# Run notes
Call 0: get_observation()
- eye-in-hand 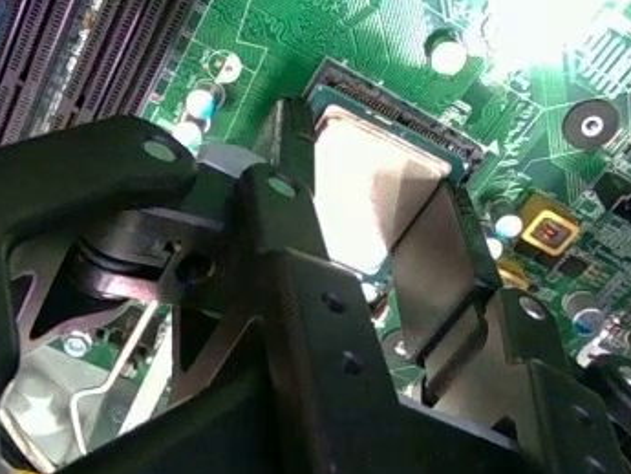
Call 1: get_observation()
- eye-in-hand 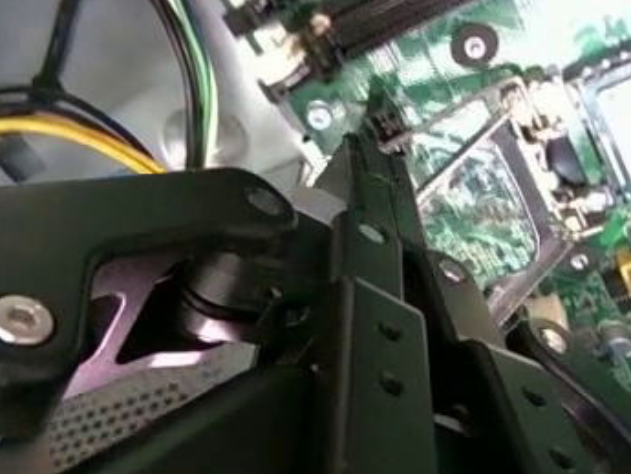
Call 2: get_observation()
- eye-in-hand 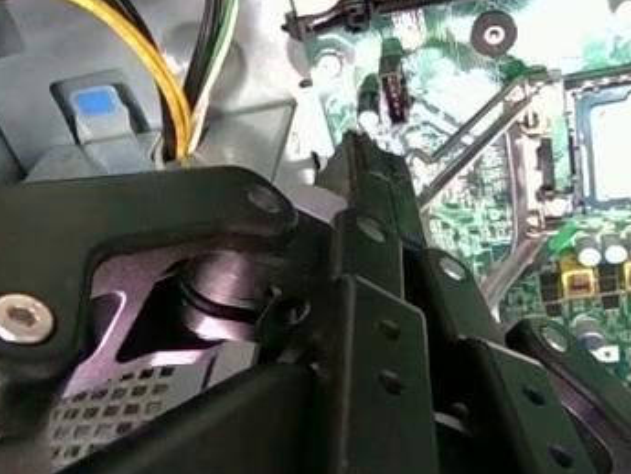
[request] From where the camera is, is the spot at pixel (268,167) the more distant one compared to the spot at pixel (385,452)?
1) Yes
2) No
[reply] 1) Yes
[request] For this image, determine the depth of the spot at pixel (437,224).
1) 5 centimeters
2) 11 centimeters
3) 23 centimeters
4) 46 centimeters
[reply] 3) 23 centimeters
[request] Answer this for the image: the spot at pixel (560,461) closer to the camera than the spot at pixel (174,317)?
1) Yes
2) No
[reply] 1) Yes
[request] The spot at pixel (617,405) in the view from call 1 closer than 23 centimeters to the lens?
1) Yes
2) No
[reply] 1) Yes
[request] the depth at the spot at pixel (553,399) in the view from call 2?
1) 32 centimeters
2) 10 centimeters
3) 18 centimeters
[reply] 2) 10 centimeters
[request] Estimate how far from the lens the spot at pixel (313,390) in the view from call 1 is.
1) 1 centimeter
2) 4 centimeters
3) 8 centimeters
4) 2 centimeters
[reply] 3) 8 centimeters
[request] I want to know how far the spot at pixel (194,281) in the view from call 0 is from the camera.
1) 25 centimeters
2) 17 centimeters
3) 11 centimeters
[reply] 3) 11 centimeters
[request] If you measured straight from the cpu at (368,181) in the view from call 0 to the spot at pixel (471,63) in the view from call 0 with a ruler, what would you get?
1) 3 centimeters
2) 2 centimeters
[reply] 1) 3 centimeters
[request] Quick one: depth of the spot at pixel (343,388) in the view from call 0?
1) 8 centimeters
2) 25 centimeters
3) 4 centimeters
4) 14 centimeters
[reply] 1) 8 centimeters
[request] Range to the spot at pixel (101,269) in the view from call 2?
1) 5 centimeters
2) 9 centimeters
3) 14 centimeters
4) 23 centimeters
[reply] 2) 9 centimeters
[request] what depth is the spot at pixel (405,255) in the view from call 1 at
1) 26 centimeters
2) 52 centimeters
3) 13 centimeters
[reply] 3) 13 centimeters
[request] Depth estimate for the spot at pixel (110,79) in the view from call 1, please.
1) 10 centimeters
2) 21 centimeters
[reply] 2) 21 centimeters
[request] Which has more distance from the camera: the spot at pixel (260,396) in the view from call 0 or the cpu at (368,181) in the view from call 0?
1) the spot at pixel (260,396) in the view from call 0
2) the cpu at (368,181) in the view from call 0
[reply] 2) the cpu at (368,181) in the view from call 0
